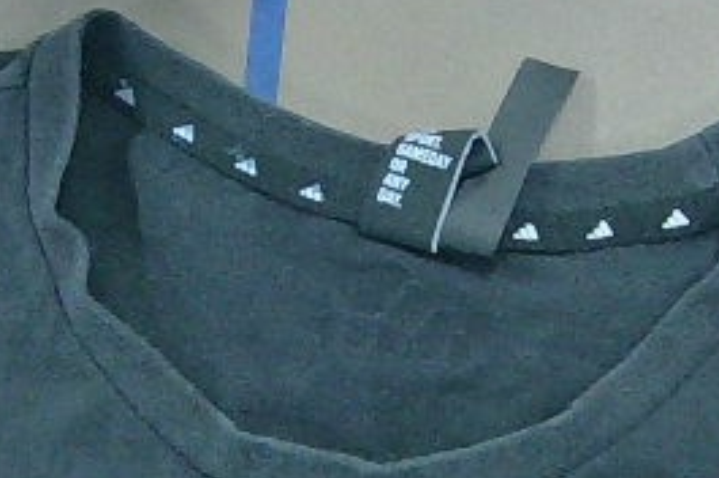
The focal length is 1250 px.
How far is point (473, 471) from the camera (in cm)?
32.2
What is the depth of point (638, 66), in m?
0.333
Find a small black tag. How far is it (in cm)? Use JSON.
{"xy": [421, 169], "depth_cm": 32.6}
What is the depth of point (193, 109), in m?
0.346
